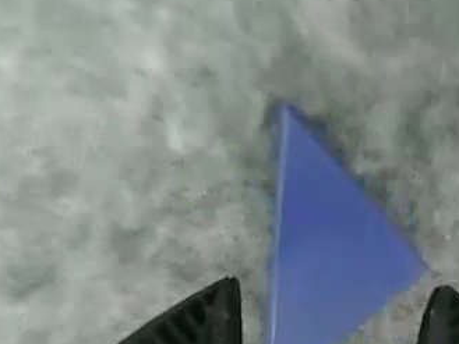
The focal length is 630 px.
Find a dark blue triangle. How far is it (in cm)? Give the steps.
Location: (324, 245)
Endpoints: (272, 248), (420, 254)
Apparent size = sqrt((420 - 272)^2 + (254 - 248)^2) = 148 px
Physical size: about 3.4 cm
Distance = focal length * physical size / apparent size = 630 * 3.4 / 148 = 14.5 cm
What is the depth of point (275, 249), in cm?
14.1
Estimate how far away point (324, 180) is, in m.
0.138
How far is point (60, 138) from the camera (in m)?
0.142
